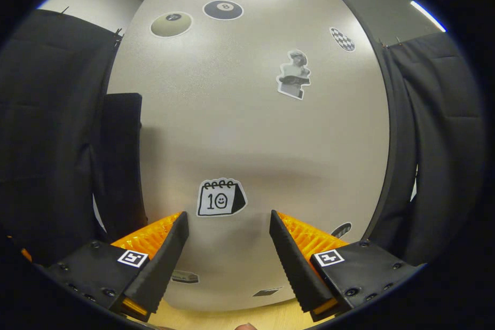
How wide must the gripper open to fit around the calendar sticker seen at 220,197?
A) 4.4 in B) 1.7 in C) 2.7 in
B

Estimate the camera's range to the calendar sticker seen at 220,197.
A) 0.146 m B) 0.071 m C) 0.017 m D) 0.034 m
A

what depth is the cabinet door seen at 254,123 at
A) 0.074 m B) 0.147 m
B

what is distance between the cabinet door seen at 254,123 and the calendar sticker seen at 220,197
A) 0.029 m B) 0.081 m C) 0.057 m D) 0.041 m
B

